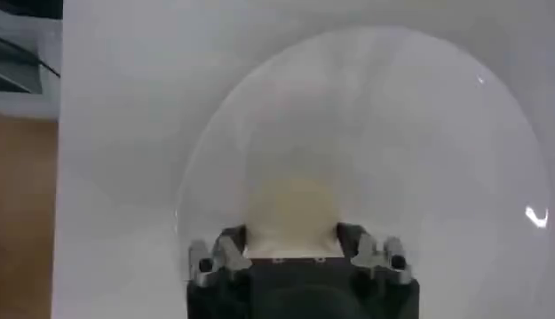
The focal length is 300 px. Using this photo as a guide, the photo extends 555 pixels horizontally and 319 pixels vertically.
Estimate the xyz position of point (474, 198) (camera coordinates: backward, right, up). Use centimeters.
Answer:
(-25.0, 17.1, -3.4)

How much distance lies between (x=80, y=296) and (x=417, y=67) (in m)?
0.311

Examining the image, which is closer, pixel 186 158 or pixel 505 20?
pixel 186 158

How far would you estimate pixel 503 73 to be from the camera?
0.260 metres

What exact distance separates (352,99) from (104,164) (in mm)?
196

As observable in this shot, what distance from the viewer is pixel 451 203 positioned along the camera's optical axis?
0.251m

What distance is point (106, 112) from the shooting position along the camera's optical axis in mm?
218

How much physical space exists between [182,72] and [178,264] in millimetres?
148

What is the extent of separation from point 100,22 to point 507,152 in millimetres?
335

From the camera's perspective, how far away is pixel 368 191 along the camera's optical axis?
243 mm

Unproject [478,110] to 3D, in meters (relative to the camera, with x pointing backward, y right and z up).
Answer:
(-0.235, 0.163, 0.039)

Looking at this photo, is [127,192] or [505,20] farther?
[505,20]

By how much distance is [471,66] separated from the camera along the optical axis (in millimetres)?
224

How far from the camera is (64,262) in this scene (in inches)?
8.48

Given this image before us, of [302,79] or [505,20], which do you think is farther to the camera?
[505,20]

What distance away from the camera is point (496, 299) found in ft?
0.855

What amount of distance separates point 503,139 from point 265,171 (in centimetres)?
19.7

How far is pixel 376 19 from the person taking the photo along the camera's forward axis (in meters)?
0.244

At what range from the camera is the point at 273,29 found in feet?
0.767

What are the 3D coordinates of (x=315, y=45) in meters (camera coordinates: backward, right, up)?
(-0.213, 0.028, 0.082)

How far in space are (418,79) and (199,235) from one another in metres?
0.209
